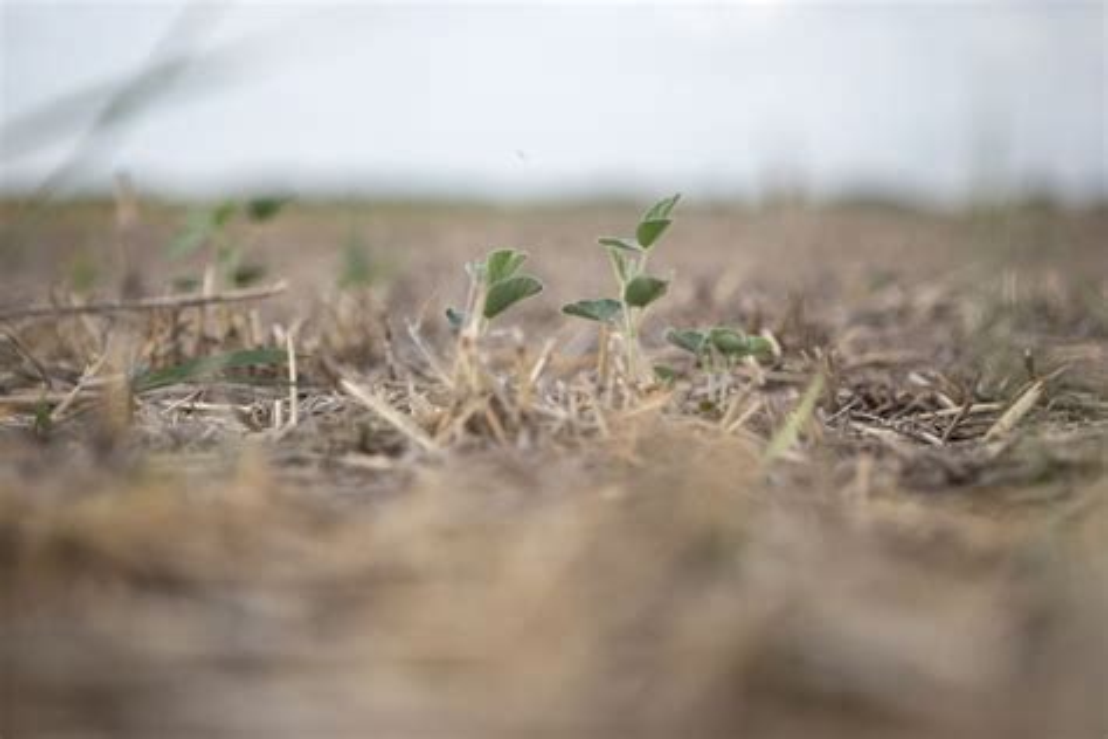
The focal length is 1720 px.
From the small sprout at (629, 286) to the green leaf at (209, 368) it is 0.24 m.
The width of the small sprout at (629, 286) is 0.06 m.
The span of the small sprout at (629, 286) along its longest direction is 0.10 m.
